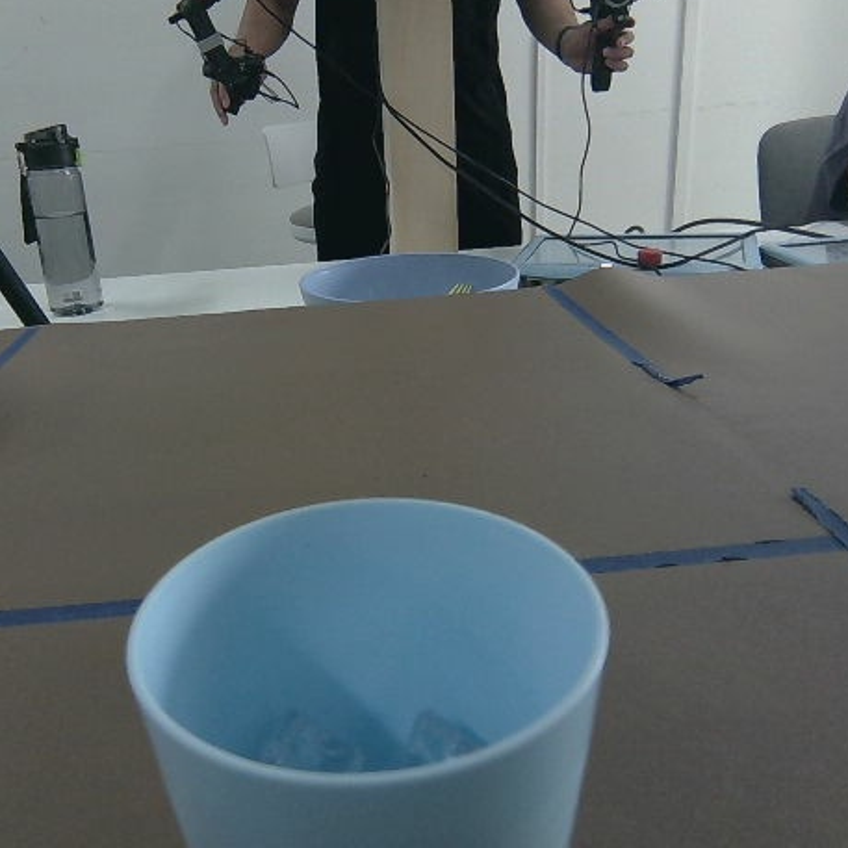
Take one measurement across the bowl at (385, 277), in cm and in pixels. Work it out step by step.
Actual size ≈ 19.8 cm
Opposite edges: (299, 284), (514, 267)
Apparent size = √((514 - 299)² + (284 - 267)²) = 216 px
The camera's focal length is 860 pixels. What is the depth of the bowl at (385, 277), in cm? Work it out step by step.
Depth = focal length × actual size / apparent size = 860 × 19.8 / 216 = 78.8 cm
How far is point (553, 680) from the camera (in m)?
0.160
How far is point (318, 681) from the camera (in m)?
0.177
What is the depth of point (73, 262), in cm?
109.5
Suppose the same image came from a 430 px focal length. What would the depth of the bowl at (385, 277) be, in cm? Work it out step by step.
Depth = focal length × actual size / apparent size = 430 × 19.8 / 216 = 39.4 cm
